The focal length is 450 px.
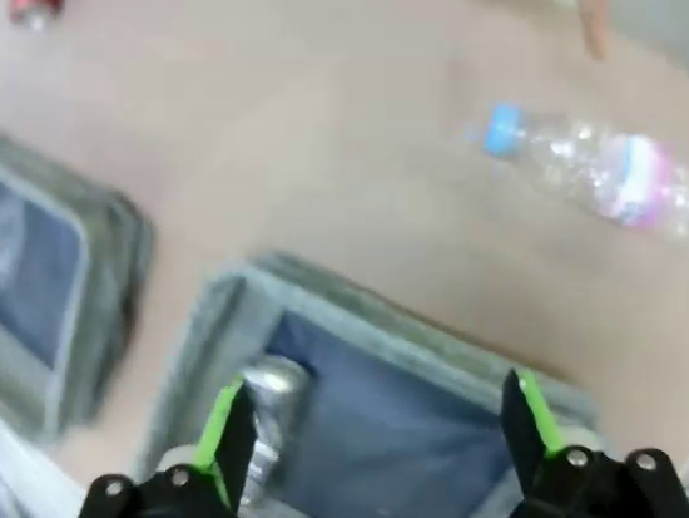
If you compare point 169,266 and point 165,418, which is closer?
point 165,418

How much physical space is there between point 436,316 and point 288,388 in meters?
0.112

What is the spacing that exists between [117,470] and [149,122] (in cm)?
32.9

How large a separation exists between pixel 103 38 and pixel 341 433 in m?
0.413

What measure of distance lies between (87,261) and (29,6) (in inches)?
11.75

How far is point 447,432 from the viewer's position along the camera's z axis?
0.308m

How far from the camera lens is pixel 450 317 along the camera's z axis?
12.22 inches

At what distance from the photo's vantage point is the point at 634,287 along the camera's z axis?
11.09 inches

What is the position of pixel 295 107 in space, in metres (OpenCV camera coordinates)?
(-0.037, -0.112, 0.325)

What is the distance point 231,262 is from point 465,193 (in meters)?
0.179

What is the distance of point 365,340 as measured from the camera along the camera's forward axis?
0.256 m

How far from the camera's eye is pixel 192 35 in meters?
0.341

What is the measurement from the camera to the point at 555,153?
254 millimetres

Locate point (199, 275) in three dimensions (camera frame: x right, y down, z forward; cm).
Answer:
(-11.3, 1.2, 34.7)

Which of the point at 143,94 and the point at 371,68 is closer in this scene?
the point at 371,68

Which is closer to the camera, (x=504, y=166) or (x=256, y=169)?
(x=504, y=166)

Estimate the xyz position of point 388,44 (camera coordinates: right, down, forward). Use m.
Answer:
(0.031, -0.157, 0.309)

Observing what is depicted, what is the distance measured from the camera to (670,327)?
0.276 metres

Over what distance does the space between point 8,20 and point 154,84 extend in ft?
0.980

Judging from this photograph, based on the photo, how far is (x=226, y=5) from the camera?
0.334m

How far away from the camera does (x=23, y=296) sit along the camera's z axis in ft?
1.273
